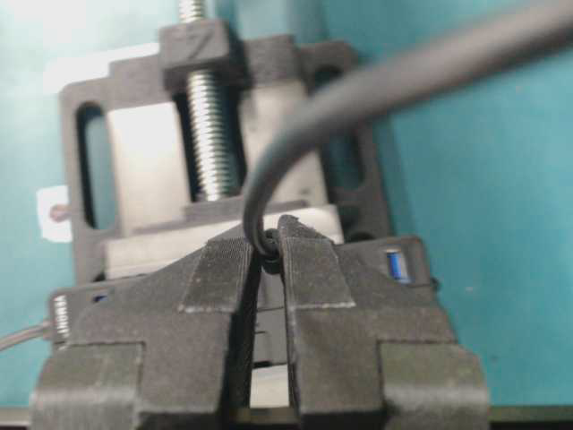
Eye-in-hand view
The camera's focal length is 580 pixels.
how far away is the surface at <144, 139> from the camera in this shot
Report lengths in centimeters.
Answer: 28.5cm
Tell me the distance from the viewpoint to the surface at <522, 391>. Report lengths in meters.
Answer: 0.293m
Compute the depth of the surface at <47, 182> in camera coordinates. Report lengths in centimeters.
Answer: 31.4cm
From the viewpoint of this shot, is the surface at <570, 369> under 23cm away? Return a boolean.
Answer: False
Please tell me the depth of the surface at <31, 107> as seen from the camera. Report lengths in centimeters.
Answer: 32.1cm
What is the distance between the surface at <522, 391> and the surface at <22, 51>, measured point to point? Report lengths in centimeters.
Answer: 32.4cm
